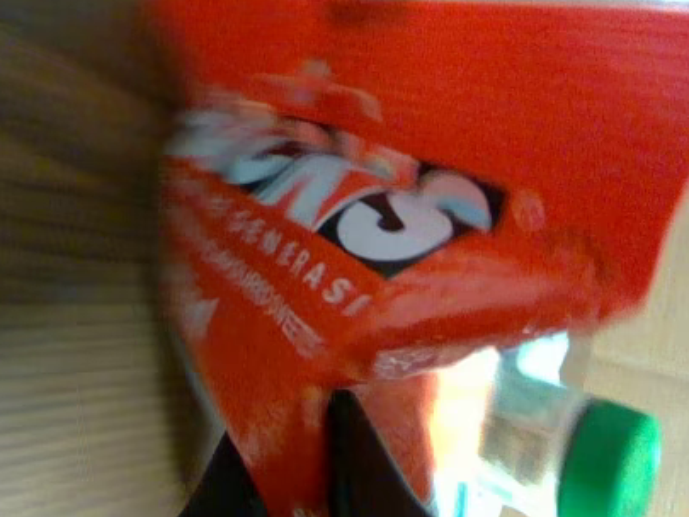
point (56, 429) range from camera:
12.3 cm
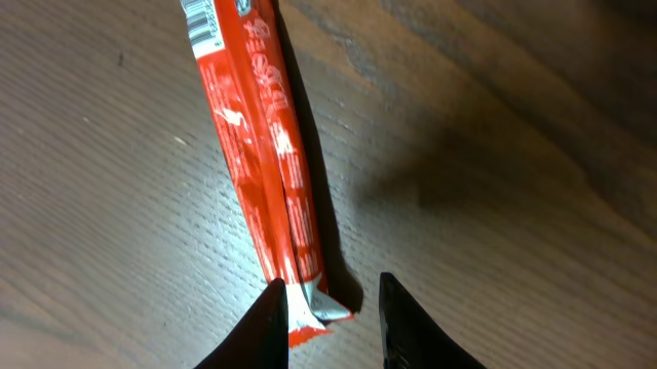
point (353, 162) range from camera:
12.0 cm
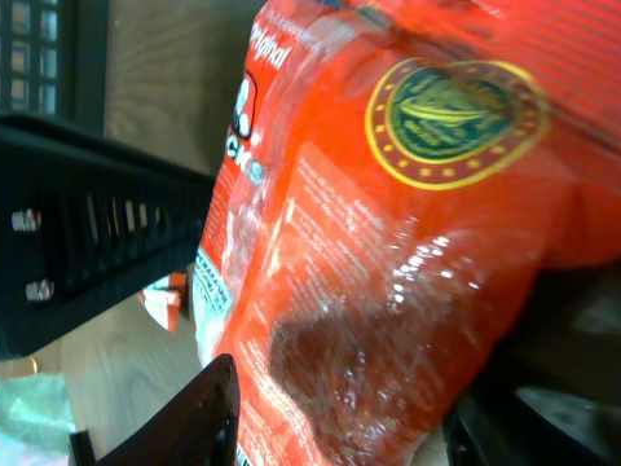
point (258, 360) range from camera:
10.4 cm
